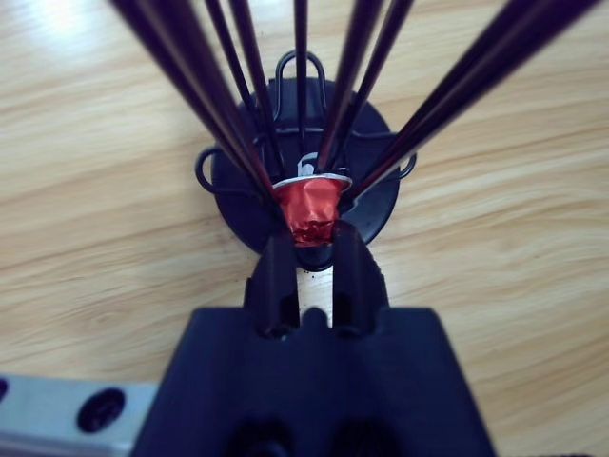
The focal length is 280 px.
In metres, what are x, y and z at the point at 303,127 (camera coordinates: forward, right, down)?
(0.161, -0.005, -0.066)

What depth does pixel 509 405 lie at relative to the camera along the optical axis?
0.185 meters

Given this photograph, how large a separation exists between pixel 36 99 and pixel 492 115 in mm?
280

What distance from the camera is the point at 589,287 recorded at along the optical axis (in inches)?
7.48

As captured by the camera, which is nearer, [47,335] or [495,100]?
[47,335]

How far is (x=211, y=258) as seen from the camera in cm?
16.9

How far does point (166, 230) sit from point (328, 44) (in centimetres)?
15.0

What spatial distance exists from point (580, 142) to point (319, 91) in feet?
0.598

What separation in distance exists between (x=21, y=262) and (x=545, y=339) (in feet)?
1.090

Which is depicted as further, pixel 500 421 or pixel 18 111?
pixel 500 421

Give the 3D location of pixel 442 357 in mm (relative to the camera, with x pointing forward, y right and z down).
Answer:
(51, 23, 21)

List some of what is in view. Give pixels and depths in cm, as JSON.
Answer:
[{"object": "red capsule", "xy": [312, 208], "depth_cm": 10.6}]

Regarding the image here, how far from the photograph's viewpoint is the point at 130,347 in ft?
0.543

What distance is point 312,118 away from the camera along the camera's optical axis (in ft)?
0.544

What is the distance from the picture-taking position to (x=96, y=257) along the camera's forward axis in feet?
0.537

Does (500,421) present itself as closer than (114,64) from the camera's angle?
No

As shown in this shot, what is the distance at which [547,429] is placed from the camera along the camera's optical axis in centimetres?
18.8

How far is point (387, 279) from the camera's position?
178 mm
